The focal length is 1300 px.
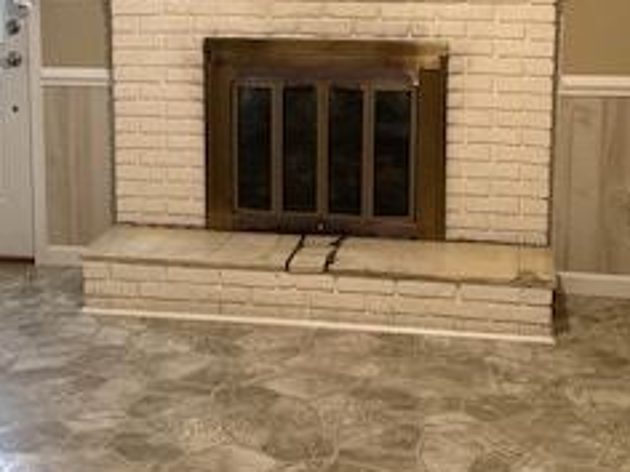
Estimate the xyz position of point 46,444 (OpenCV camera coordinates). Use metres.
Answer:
(-0.79, 0.61, 3.82)

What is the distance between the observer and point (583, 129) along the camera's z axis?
523cm

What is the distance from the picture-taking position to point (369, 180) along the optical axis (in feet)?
17.4

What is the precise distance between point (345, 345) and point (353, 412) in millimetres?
657

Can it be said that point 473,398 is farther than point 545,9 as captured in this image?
No

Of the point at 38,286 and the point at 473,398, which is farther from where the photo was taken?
the point at 38,286

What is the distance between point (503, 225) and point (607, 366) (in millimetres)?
925

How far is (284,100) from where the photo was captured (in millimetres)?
5292

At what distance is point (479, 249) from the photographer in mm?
5174

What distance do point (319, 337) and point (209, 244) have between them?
68cm

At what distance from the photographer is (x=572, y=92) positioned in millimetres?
5197

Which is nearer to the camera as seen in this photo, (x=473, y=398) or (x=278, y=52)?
(x=473, y=398)

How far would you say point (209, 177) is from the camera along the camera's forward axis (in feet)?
17.8

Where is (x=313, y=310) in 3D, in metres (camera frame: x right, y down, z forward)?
(-0.01, 0.28, 4.94)

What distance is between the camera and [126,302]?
5.07 metres

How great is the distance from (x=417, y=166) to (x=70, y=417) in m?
1.90

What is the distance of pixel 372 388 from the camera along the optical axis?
430 centimetres

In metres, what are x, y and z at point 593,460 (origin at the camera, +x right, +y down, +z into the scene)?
(0.79, 0.64, 3.76)

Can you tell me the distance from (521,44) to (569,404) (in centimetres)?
158

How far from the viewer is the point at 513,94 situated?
5.16 metres

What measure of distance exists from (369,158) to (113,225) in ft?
3.87
